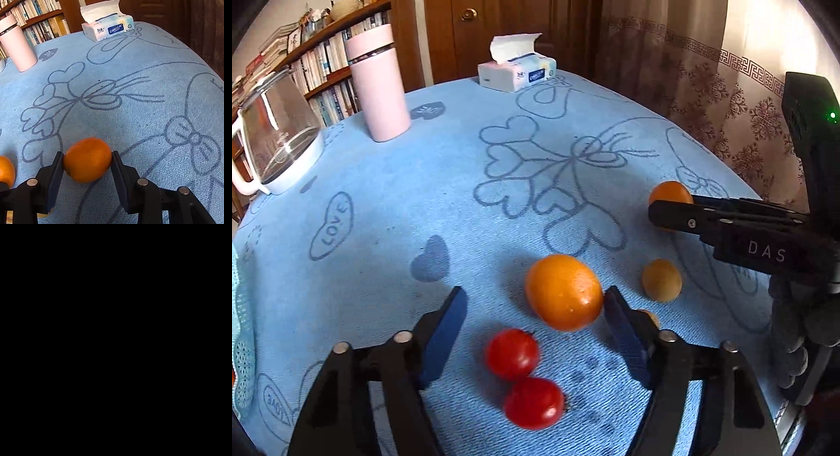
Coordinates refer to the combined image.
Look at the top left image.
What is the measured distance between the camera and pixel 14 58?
0.291m

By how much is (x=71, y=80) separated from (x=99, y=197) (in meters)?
0.190

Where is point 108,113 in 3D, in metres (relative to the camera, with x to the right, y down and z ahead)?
(-0.004, 0.002, 0.174)

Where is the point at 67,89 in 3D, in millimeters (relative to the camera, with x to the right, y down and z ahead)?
(-71, -37, 219)

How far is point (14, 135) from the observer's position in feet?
0.565

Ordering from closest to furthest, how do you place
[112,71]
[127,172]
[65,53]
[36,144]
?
[127,172] < [36,144] < [112,71] < [65,53]

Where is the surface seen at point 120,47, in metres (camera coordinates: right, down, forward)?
(0.023, -0.141, 0.290)

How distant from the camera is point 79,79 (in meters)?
0.232

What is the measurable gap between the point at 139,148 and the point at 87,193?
0.066 m

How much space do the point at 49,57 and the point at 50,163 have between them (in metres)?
0.300

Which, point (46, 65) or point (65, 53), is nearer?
point (46, 65)

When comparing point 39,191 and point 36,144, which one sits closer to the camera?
point 39,191

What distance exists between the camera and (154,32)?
33.3cm

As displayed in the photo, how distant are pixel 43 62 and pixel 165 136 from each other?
325 millimetres

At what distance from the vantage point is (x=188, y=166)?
0.378 ft

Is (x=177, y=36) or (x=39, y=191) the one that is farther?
(x=177, y=36)

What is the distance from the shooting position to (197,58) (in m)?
0.231

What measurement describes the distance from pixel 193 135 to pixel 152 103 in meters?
0.065

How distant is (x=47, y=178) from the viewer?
74mm

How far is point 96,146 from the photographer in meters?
0.106

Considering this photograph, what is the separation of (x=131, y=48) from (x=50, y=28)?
98.7cm

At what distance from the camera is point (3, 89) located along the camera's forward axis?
0.897 ft

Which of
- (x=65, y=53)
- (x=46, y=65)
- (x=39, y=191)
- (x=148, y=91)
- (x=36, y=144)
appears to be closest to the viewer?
(x=39, y=191)
